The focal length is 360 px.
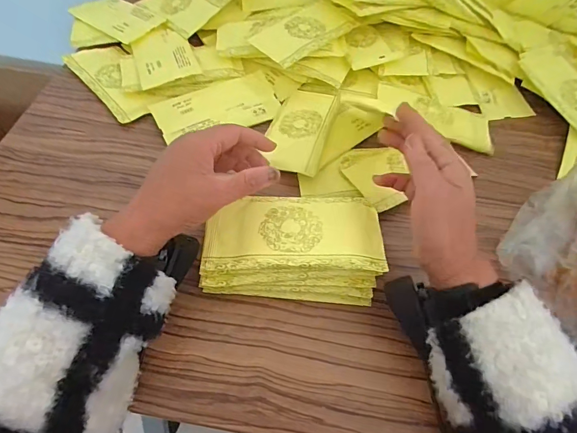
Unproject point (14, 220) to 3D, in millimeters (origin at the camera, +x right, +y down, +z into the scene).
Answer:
(-305, 5, 396)

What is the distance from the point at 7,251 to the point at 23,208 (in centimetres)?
5.4

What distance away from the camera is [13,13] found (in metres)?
1.176

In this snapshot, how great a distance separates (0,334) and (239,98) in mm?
384

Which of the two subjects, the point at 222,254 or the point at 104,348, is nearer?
the point at 104,348

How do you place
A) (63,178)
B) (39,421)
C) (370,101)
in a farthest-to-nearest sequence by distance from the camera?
(370,101) → (63,178) → (39,421)

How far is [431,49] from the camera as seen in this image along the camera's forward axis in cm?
58.5

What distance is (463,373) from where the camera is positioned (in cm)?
26.9

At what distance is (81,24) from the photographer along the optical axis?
593 millimetres

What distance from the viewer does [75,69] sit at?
52.9 centimetres

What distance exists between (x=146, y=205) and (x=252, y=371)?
0.578 ft

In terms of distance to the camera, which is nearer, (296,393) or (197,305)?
(296,393)

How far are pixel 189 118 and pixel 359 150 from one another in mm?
233

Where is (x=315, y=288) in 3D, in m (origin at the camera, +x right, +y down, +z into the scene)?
(0.027, 0.072, 0.359)

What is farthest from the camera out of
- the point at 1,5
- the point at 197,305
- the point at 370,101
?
the point at 1,5

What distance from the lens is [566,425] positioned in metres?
0.235

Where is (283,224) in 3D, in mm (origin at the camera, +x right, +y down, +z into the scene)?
(-5, 8, 353)

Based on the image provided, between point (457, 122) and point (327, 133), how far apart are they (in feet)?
0.613

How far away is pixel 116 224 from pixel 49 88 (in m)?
0.388

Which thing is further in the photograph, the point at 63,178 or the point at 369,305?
the point at 63,178

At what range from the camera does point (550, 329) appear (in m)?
0.265

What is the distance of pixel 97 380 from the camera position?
255mm

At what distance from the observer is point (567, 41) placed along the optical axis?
0.604m
